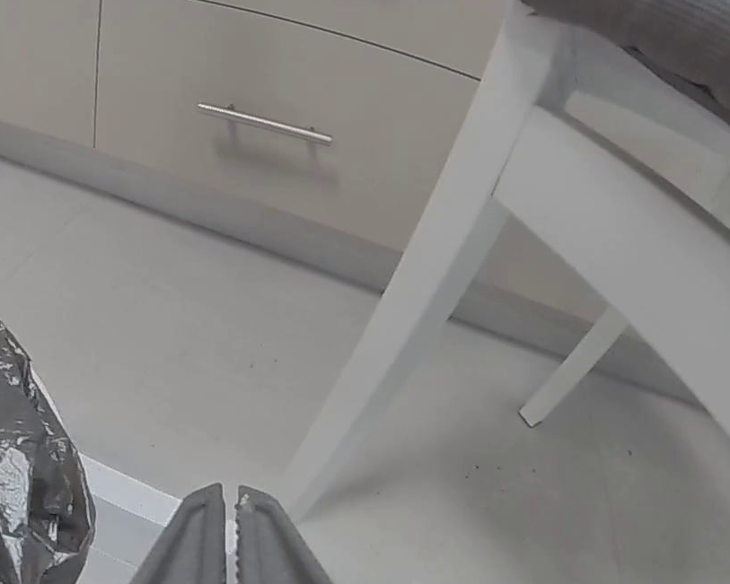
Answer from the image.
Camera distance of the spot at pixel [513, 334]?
729 mm
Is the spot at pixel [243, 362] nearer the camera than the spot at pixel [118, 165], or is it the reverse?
the spot at pixel [243, 362]
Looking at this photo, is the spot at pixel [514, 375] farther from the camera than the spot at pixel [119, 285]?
yes
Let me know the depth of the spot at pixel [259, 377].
512 mm
